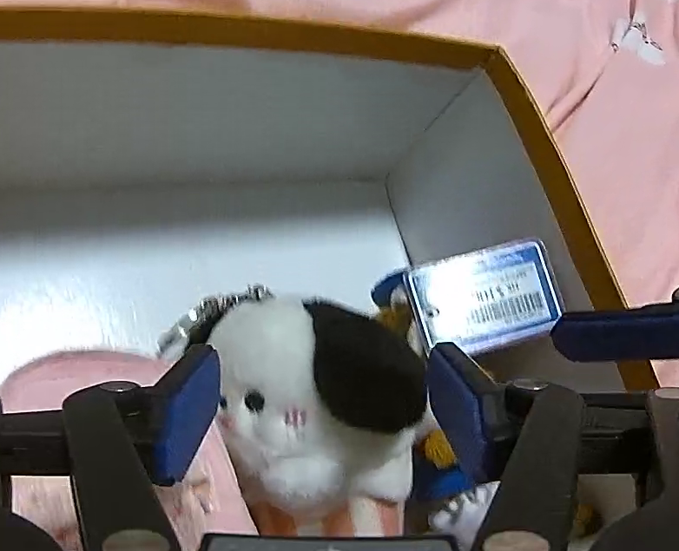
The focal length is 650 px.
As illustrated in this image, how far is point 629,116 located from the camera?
44.3 centimetres

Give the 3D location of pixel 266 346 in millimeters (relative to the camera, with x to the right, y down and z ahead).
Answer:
(-23, 23, 209)

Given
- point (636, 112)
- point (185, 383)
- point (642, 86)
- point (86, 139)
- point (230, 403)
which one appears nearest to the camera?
point (185, 383)

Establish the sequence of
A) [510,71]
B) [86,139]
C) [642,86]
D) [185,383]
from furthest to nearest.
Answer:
[642,86], [510,71], [86,139], [185,383]

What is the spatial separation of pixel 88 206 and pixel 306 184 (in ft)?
0.370

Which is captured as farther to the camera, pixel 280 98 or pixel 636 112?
pixel 636 112

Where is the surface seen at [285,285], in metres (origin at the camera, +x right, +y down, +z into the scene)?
(-0.025, 0.005, 0.301)

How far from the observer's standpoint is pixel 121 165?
0.263 metres

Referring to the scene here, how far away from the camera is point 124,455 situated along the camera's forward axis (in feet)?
0.275

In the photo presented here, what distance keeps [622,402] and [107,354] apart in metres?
0.165

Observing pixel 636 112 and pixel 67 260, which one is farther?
pixel 636 112

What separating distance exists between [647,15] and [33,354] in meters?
0.743

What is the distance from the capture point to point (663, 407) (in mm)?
93

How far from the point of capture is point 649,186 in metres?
0.347

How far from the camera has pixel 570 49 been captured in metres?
0.530

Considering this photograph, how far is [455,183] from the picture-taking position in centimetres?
30.6

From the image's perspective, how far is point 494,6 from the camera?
0.501 metres

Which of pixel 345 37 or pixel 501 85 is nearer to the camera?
pixel 345 37

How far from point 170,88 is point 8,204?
0.305 feet

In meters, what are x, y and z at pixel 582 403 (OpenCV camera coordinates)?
(0.040, 0.022, 0.102)

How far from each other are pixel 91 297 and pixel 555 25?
485 mm

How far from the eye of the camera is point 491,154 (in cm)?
28.3

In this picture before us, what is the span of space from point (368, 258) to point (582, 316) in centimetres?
14.1
